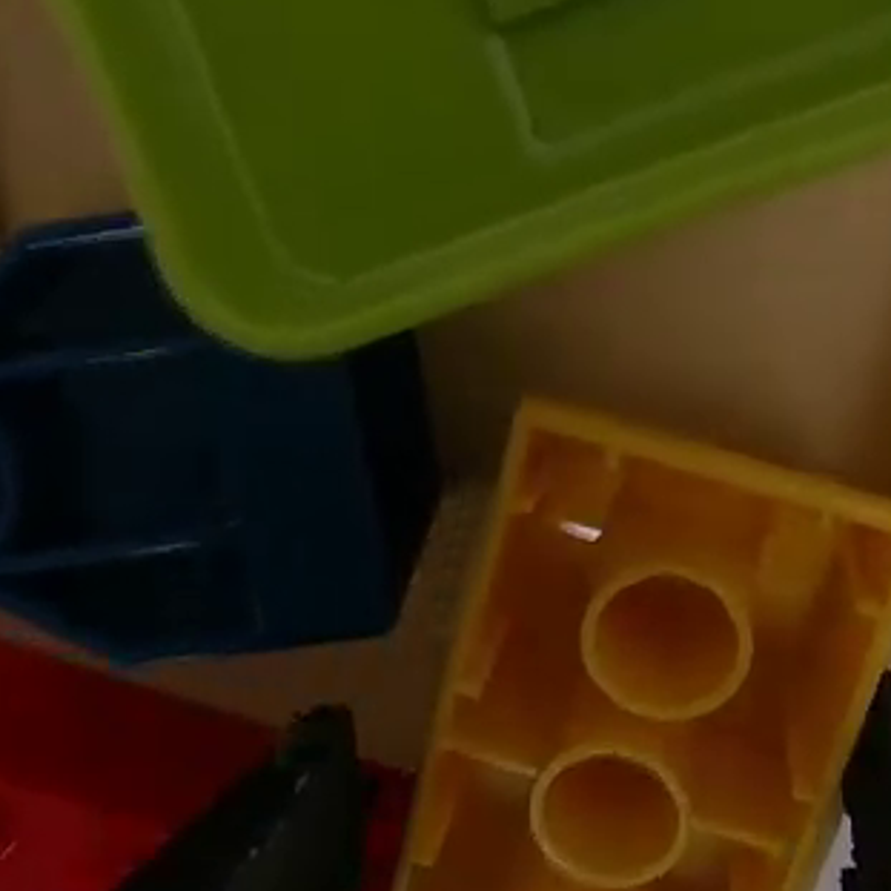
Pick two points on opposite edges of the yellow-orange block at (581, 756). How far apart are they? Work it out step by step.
Physical size ≈ 3.3 cm
Edge pixels: (439, 717), (831, 826)
Apparent size = √((831 - 439)² + (826 - 717)²) = 407 px
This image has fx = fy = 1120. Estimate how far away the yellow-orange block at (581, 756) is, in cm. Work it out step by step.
Depth = focal length × physical size / apparent size = 1120 × 3.3 / 407 = 9.1 cm
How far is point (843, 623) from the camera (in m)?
0.091
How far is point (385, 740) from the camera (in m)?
0.115
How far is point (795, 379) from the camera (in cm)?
10.3
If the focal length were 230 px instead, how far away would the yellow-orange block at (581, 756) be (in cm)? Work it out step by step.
Depth = focal length × physical size / apparent size = 230 × 3.3 / 407 = 1.9 cm
